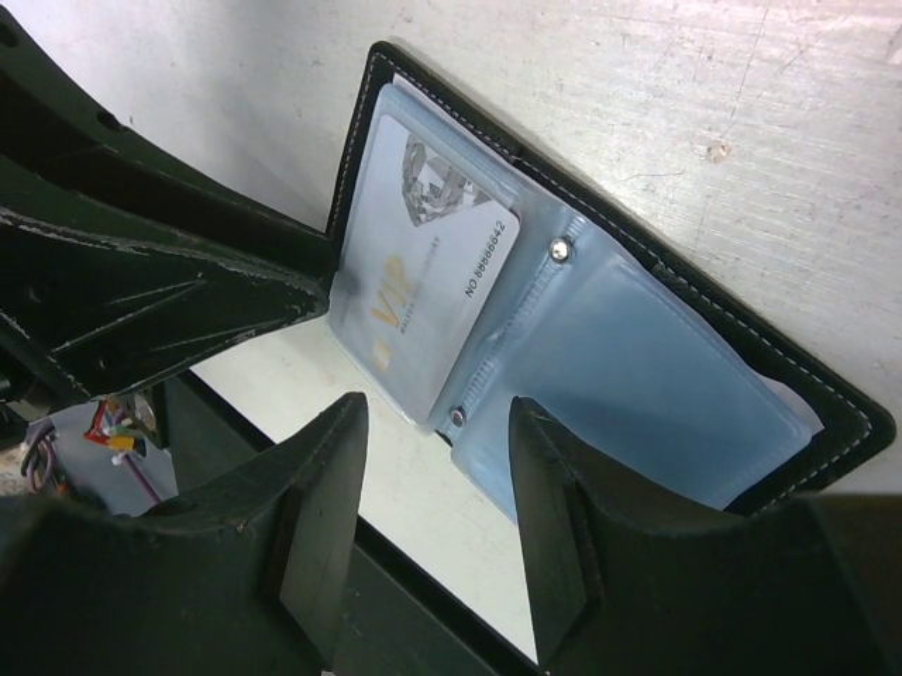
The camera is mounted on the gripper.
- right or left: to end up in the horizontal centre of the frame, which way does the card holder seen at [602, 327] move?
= left
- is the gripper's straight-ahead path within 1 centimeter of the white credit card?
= No
